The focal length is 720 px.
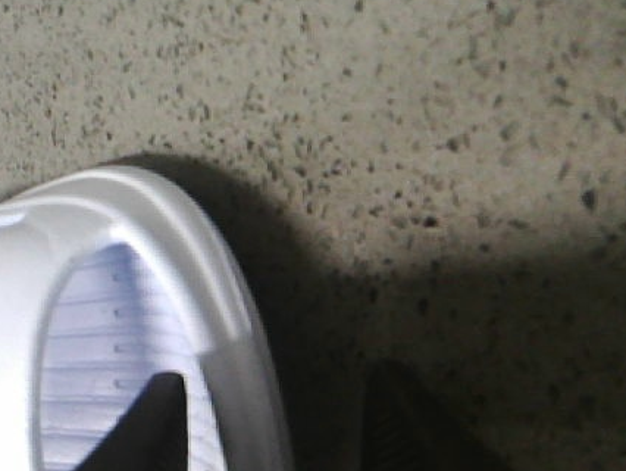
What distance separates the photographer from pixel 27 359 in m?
0.135

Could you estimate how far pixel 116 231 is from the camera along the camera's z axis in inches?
5.58

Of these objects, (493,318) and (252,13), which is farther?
(252,13)

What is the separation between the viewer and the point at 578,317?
0.108 m

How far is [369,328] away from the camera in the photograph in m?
0.132

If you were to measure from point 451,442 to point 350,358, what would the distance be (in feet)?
0.158

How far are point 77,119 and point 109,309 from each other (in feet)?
0.189

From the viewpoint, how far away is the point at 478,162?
0.117m

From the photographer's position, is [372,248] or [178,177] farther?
[178,177]

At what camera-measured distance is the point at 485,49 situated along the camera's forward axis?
11.5 centimetres

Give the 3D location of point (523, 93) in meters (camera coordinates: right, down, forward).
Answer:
(0.032, -0.022, 0.111)

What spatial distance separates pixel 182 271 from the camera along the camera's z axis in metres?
0.133

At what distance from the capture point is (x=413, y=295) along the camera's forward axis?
0.126 m

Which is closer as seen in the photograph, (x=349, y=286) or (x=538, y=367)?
(x=538, y=367)

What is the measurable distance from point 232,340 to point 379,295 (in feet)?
0.091

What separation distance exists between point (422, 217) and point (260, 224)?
0.127ft

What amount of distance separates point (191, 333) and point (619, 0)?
8.5cm

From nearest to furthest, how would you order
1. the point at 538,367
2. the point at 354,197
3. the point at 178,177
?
the point at 538,367 < the point at 354,197 < the point at 178,177

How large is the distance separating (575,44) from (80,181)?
109mm

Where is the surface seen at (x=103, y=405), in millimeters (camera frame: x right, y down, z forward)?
(-50, 40, 170)

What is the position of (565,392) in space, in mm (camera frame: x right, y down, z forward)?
(37, 23, 110)

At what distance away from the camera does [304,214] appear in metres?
0.141

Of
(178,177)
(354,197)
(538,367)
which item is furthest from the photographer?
(178,177)
